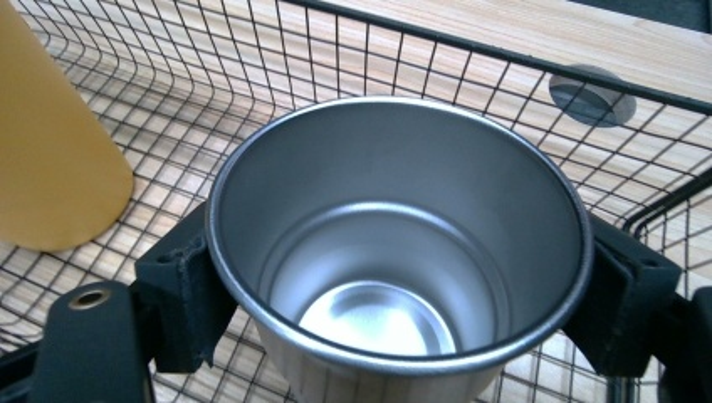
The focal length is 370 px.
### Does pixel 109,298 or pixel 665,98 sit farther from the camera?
pixel 665,98

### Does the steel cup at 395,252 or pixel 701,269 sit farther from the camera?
pixel 701,269

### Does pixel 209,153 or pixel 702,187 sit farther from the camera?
pixel 209,153

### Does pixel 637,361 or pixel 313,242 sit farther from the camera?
pixel 313,242

